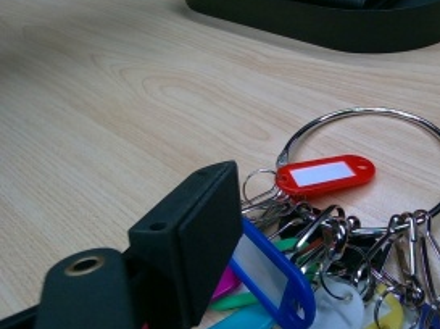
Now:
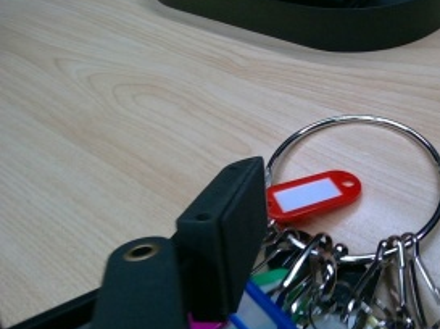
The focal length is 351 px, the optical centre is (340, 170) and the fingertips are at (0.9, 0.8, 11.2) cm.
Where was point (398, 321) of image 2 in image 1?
[408, 290]
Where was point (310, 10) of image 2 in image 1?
[332, 11]
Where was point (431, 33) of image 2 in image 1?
out of view
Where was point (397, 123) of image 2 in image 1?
[412, 115]
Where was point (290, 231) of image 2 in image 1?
[304, 205]
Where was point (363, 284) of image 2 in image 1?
[373, 254]
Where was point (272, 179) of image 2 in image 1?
[289, 158]
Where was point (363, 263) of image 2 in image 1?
[373, 237]
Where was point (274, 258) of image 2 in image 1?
[286, 230]
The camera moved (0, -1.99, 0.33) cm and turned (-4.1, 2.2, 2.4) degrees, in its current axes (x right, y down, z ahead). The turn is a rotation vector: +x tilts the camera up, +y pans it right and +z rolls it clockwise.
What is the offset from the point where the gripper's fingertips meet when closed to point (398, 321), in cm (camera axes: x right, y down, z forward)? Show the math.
In image 1: (408, 290)
Lens distortion: small
With the camera's turn undone = (408, 290) rotated by (4.1, -2.2, -2.4) degrees = (397, 259)
Shift in y = 259 − 321 = -62 px
Pixels from centre = 259 − 170 = 89 px
Depth = (focal length × move down − pixels from centre × move ahead) / shift = (351 × (-1.99) − 89 × 0.33) / (-62) = (-698.49 − 29.37) / (-62) = -727.86 / (-62) = 11.7 cm
Right of the camera = (x − centre x) × depth / focal length = (398 − 340) × 11.7 / 351 = 1.9 cm
Down from the camera = (y − centre y) × depth / focal length = (321 − 170) × 11.7 / 351 = 5.0 cm
From the fingertips = (right, down, depth) − fingertips = (1.9, 5.0, 11.7) − (0.9, 0.8, 11.2) = (1.0, 4.2, 0.5) cm
Between the fingers? no
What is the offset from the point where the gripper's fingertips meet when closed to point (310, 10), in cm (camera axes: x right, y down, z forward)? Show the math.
In image 1: (332, 11)
Lens distortion: small
With the camera's turn undone = (332, 11) rotated by (4.1, -2.2, -2.4) degrees = (311, -20)
Shift in y = -20 − 10 = -30 px
Pixels from centre = -20 − 170 = -190 px
Depth = (focal length × move down − pixels from centre × move ahead) / shift = (351 × (-1.99) − (-190) × 0.33) / (-30) = (-698.49 − (-62.7)) / (-30) = -635.79 / (-30) = 21.2 cm
Right of the camera = (x − centre x) × depth / focal length = (310 − 340) × 21.2 / 351 = -1.8 cm
Down from the camera = (y − centre y) × depth / focal length = (10 − 170) × 21.2 / 351 = -9.7 cm
From the fingertips = (right, down, depth) − fingertips = (-1.8, -9.7, 21.2) − (0.9, 0.8, 11.2) = (-2.7, -10.5, 10.0) cm
Between the fingers? no
